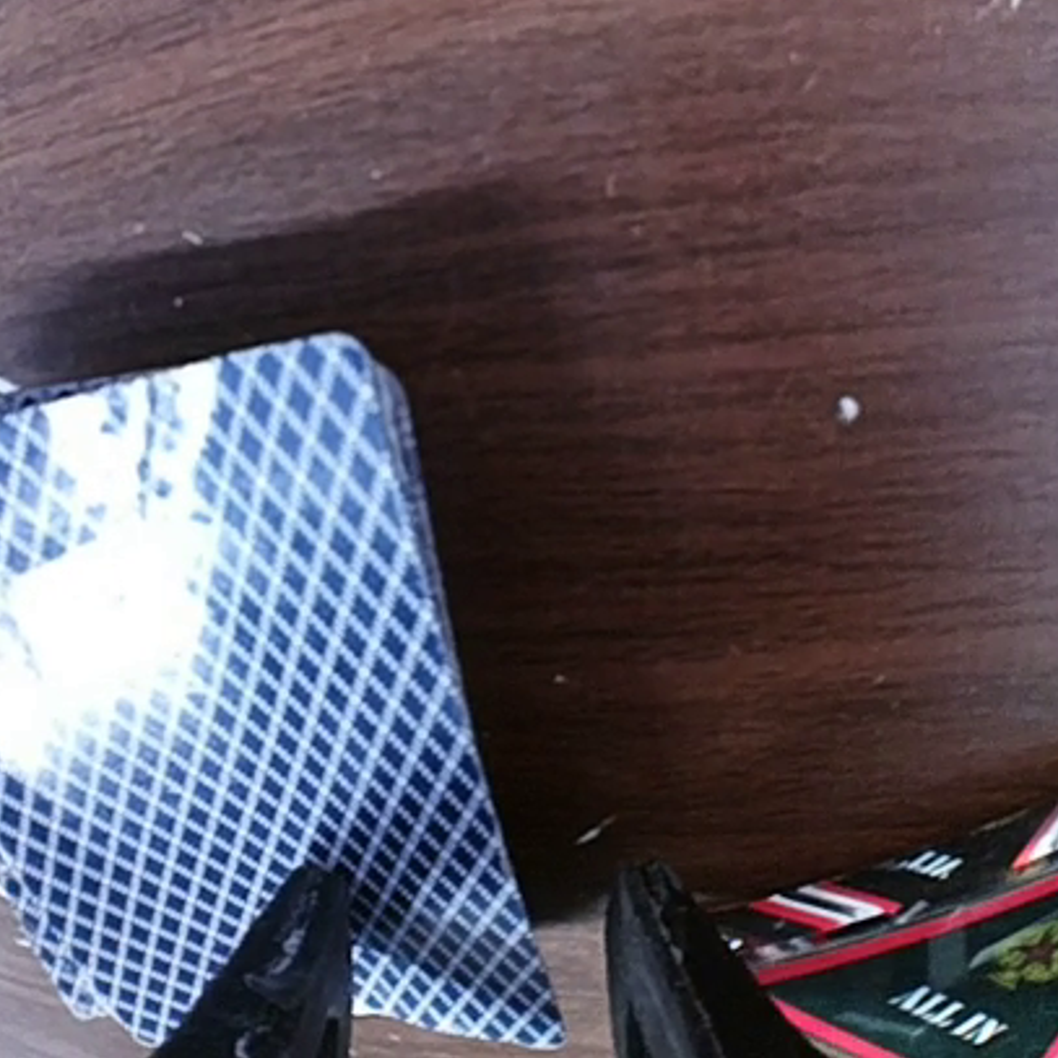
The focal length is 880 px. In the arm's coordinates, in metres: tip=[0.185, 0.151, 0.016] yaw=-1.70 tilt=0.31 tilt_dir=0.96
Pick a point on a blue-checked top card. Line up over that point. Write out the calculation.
Blue-checked top card: at (154, 606)
Where the gripper would land: (478, 905)
Error right in the picture ≈ -0.028 m
Error up in the picture ≈ 0.042 m
Picture right, in the arm's axes = (cos(yaw), sin(yaw)) = (cos(-1.70), sin(-1.70)) = (-0.129, -0.992)
Picture up, in the arm's axes = (-sin(yaw), cos(yaw)) = (0.992, -0.129)
Move = error right × picture right + error up × picture up = -0.028 × (-0.129, -0.992) + 0.042 × (0.992, -0.129) = (0.045, 0.022) m
Target = tip + move = (0.185, 0.151) + (0.045, 0.022) = (0.230, 0.173) m
Distance to move = √(0.045² + 0.022²) = 0.050 m
Lined up to begin with (within 0.02 m)? 0.050 ≥ 0.02, so no
